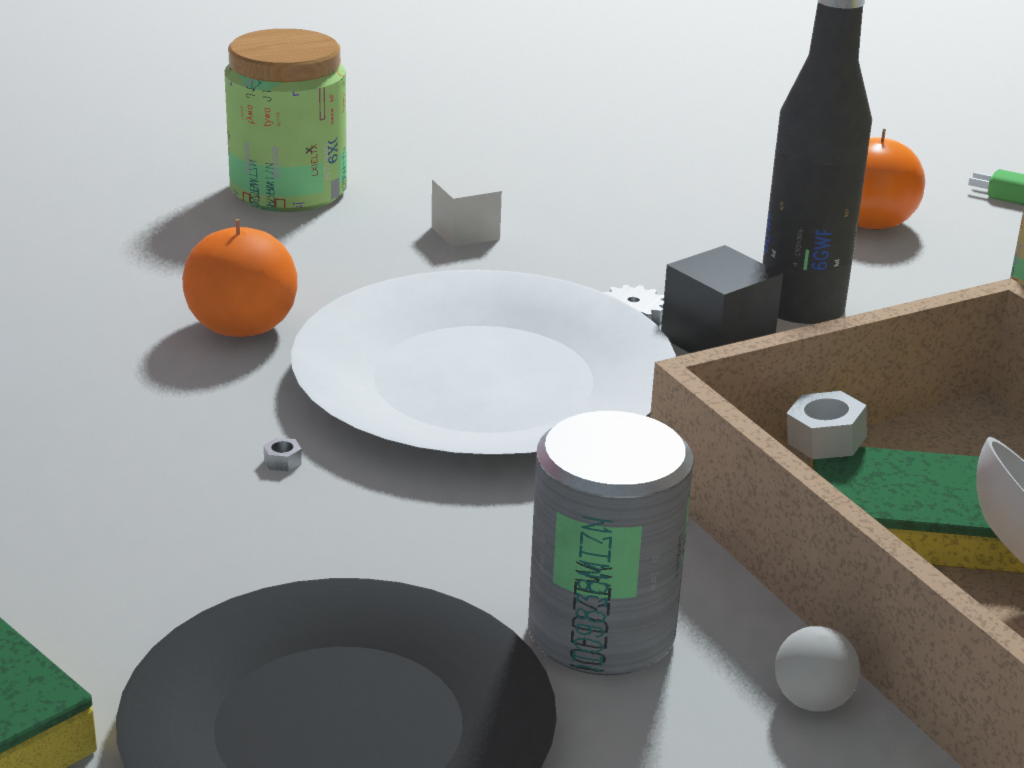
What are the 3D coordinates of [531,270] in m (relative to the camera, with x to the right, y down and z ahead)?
(0.014, -0.080, 1.245)

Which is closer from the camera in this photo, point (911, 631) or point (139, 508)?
point (911, 631)

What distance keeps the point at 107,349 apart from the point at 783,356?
1.412 feet

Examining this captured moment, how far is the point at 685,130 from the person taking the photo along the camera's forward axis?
149.6 cm

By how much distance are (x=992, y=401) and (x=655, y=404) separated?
0.247 m

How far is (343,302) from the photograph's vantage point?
114.8 centimetres

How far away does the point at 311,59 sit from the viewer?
4.165ft

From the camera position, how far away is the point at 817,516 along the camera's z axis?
86.5 centimetres

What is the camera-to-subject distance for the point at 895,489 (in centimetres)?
95.2

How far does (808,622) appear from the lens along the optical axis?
2.926ft

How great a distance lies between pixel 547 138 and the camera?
146.9 centimetres

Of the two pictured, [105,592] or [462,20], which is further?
[462,20]

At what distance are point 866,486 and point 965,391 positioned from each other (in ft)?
0.578

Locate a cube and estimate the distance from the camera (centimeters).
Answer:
(466, 209), 126.5 centimeters

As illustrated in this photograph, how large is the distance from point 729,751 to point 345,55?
0.987m

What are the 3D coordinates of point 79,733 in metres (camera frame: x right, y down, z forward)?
(-0.192, 0.155, 0.778)

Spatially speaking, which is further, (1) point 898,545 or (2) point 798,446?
(2) point 798,446

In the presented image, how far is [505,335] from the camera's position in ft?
3.770
